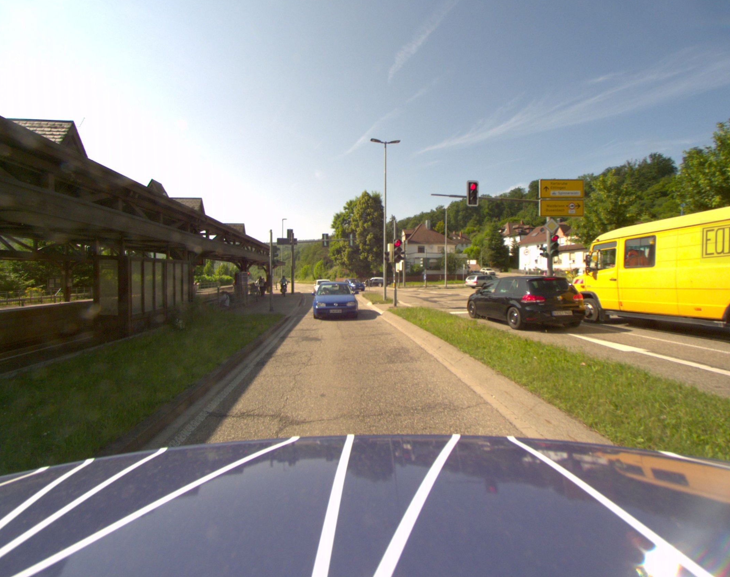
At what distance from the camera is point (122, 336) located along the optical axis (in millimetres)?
7998

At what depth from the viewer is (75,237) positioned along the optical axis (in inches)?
288

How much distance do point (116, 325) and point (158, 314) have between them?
1.59 m

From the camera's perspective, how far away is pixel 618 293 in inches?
339

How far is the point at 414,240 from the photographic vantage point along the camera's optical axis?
204 ft

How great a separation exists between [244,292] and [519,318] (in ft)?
48.1

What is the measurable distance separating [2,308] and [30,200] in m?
23.0

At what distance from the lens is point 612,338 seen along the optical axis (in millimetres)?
7911

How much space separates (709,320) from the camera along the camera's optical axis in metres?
6.66

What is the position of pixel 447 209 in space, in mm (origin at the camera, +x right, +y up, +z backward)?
(9189, 8996, -35700)

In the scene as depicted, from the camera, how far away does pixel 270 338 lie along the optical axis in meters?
8.62

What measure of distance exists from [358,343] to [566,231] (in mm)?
64265

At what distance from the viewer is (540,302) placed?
802 centimetres

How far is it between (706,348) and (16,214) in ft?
42.8

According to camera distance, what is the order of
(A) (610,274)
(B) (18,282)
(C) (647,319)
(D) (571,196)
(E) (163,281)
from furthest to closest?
(B) (18,282) > (D) (571,196) > (E) (163,281) > (A) (610,274) > (C) (647,319)

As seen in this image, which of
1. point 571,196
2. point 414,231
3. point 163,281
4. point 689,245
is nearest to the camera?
point 689,245

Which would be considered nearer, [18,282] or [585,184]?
[585,184]

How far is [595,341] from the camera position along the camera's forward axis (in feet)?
25.3

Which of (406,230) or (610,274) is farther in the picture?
(406,230)

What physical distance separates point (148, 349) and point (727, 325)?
1203 centimetres

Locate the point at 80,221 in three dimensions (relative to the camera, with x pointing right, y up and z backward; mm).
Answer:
(-5612, 1312, -5829)

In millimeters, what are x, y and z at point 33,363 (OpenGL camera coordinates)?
(-7938, -1794, -7139)

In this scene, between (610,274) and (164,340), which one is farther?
(610,274)
